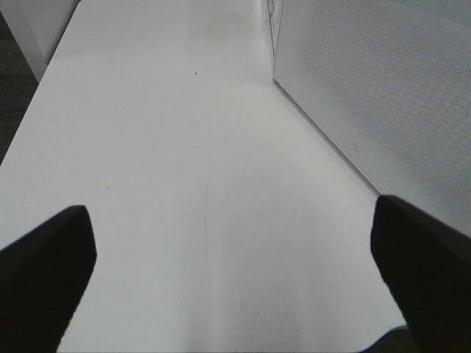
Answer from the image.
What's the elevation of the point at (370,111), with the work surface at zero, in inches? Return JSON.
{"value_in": 3.7}

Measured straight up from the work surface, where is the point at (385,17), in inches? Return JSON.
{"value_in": 7.3}

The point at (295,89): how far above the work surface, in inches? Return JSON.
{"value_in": 1.1}

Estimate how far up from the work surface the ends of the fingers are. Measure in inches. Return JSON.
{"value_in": 9.6}

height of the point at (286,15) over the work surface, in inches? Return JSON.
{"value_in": 4.3}

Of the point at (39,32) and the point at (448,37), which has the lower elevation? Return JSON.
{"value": "point at (39,32)"}

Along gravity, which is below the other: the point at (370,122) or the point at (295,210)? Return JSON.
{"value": "point at (295,210)"}

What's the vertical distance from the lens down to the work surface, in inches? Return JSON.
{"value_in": 14.1}

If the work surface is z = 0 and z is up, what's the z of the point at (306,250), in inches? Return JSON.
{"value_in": 0.0}

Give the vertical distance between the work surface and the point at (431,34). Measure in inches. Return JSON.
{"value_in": 7.7}

